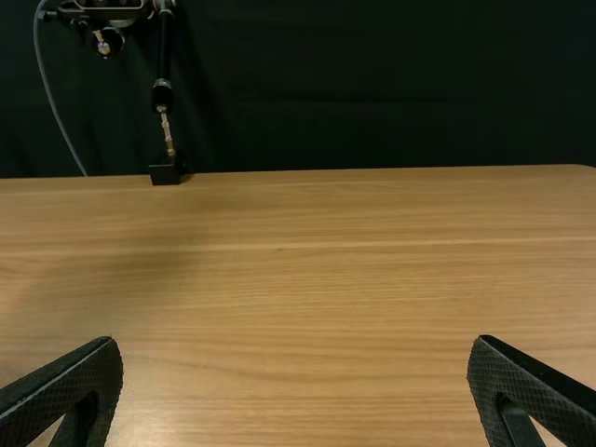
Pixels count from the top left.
### Report the depth value at point x=101, y=222.
It's roughly 48.7 centimetres from the lens.

### Of point x=270, y=101 and point x=182, y=313, which has the smaller depth?
It looks like point x=182, y=313 is nearer.

### What's the camera depth reading for point x=94, y=328?
The depth is 32.0 centimetres.

### What distance separates point x=369, y=329 from the camera?
Maybe 30.7 centimetres.

### Please tell me the depth of point x=177, y=162 as seen from the camera.
60.0 centimetres.

### Estimate depth: point x=64, y=39.
Looks like 62.7 centimetres.

